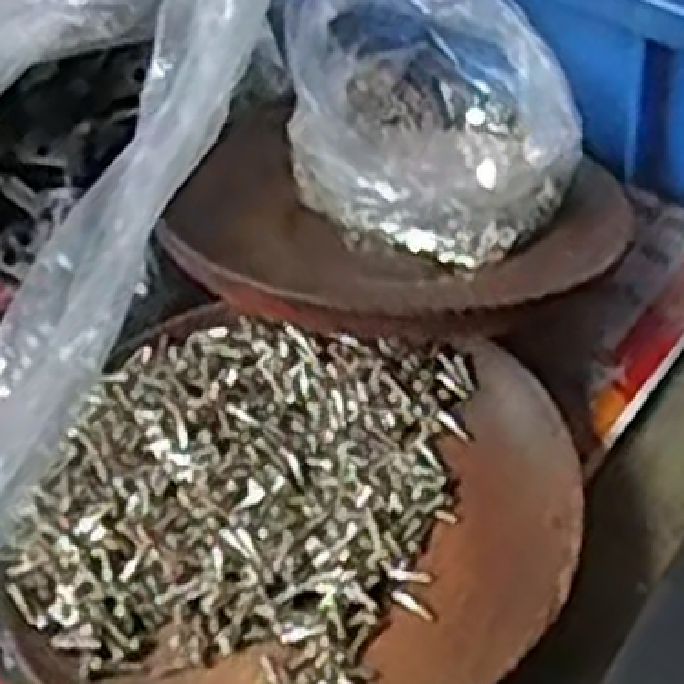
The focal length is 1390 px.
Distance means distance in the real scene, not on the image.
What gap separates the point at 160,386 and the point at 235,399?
0.054 feet

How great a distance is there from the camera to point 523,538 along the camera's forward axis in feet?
0.937

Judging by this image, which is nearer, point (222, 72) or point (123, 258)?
point (123, 258)

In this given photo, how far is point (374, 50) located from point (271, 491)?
145 mm

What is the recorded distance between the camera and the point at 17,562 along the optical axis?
0.944 feet

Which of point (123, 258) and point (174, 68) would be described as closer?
point (123, 258)

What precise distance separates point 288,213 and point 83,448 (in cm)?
8.4

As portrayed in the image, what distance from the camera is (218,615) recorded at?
286 millimetres

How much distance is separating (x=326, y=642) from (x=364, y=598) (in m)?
0.012

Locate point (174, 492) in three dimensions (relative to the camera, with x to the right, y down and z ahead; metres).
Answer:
(-0.033, 0.030, 0.295)

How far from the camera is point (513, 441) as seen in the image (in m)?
0.302

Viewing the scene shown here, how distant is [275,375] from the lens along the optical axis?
31.9 cm

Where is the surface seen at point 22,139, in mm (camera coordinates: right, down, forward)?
(-84, -54, 376)

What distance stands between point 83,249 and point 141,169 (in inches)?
1.02

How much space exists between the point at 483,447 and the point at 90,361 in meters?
0.085

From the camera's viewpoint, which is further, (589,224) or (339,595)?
(589,224)

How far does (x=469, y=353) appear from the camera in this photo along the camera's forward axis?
0.319m

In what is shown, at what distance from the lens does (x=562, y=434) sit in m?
0.298

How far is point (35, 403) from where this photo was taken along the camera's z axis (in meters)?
0.292

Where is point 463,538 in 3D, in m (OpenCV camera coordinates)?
(0.025, 0.040, 0.292)

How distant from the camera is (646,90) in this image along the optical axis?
332 millimetres
